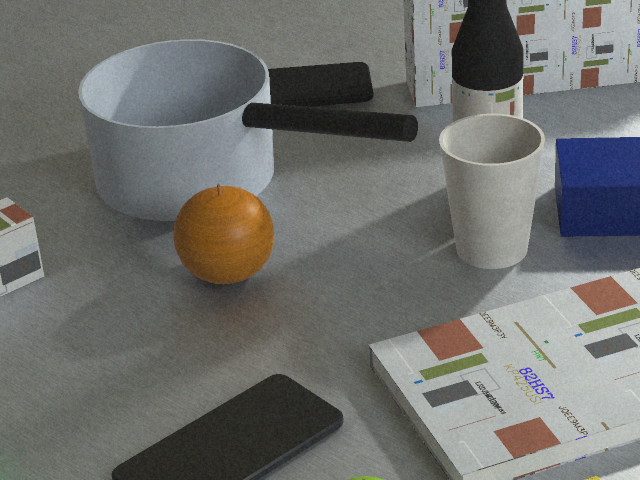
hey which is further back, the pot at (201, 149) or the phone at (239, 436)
The pot, it's more distant.
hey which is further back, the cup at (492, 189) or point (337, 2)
Point (337, 2), it's more distant.
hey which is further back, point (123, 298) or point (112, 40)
Point (112, 40), it's more distant.
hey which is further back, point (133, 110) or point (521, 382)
Point (133, 110), it's more distant.
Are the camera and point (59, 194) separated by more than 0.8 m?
Yes.
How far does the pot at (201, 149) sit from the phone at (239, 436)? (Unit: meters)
Roughly 0.32 m.
